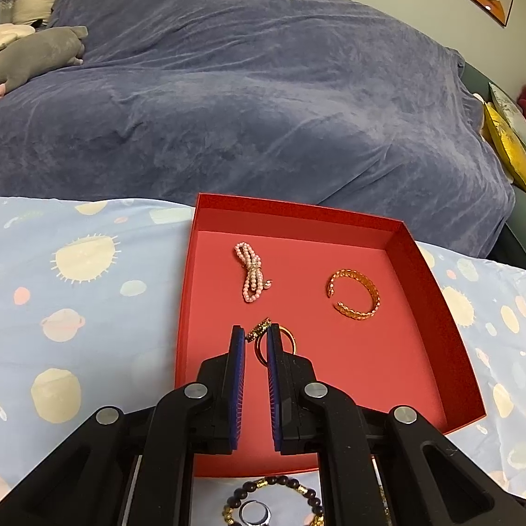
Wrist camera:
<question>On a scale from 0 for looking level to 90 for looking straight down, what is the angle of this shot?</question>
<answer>47 degrees</answer>
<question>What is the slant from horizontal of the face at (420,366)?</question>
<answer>4 degrees</answer>
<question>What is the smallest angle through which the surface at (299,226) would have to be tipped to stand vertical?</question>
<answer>7 degrees</answer>
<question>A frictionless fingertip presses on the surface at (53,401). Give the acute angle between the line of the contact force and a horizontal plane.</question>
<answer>90 degrees</answer>
